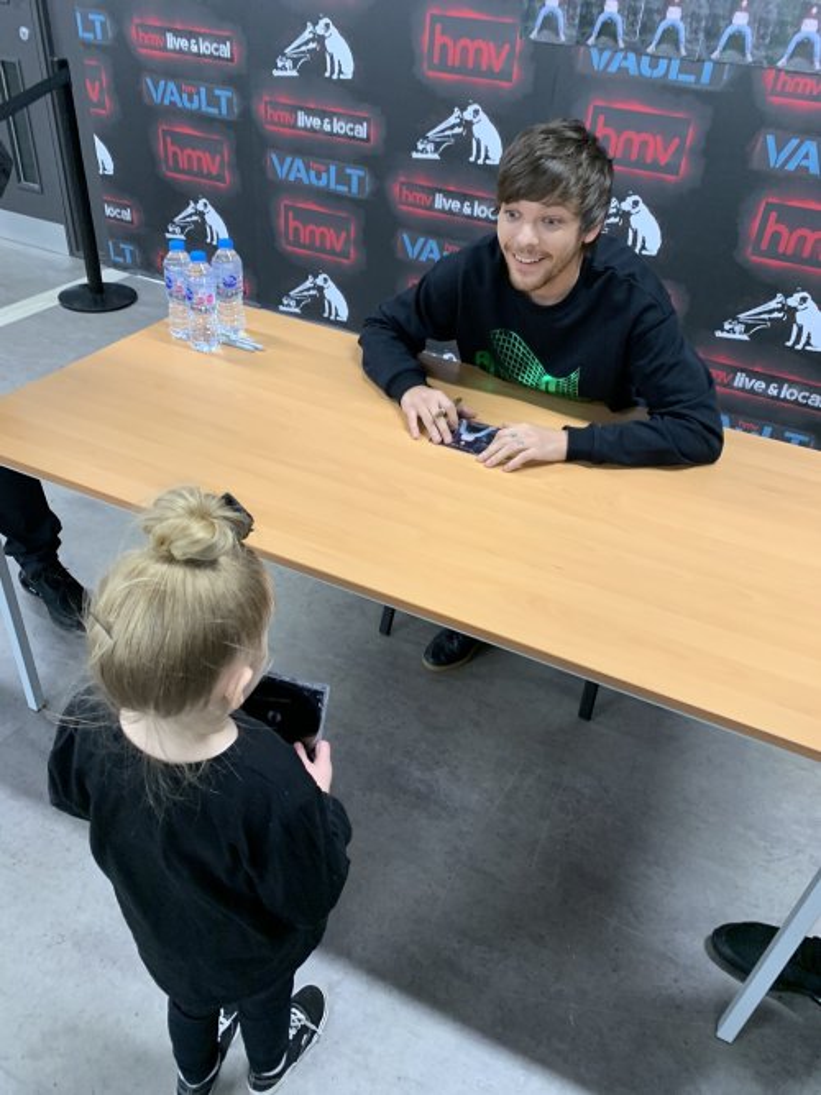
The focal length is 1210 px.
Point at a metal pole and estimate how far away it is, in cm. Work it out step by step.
Location: (82, 209)
Endpoints: (59, 58), (99, 311)
Size in the image = √((99 - 59)² + (311 - 58)²) = 256 px
Physical size ≈ 83.5 cm
Depth = focal length · physical size / size in the image = 1210 · 83.5 / 256 = 394.7 cm
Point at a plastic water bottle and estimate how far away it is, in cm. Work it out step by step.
Location: (202, 304)
Endpoints: (197, 251), (206, 352)
Size in the image = √((206 - 197)² + (352 - 251)²) = 101 px
Physical size ≈ 19.3 cm
Depth = focal length · physical size / size in the image = 1210 · 19.3 / 101 = 231.2 cm
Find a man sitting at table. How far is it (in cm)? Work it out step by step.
Location: (547, 327)
Endpoints: (478, 647), (537, 125)
Size in the image = √((537 - 478)² + (647 - 125)²) = 525 px
Physical size ≈ 92.2 cm
Depth = focal length · physical size / size in the image = 1210 · 92.2 / 525 = 212.5 cm
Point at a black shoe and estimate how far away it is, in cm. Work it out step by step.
Location: (56, 593)
Endpoints: (33, 567), (84, 629)
Size in the image = √((84 - 33)² + (629 - 567)²) = 80 px
Physical size ≈ 17.0 cm
Depth = focal length · physical size / size in the image = 1210 · 17.0 / 80 = 257.1 cm
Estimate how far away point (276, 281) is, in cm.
401.4
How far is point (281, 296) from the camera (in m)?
4.04
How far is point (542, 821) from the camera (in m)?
2.25
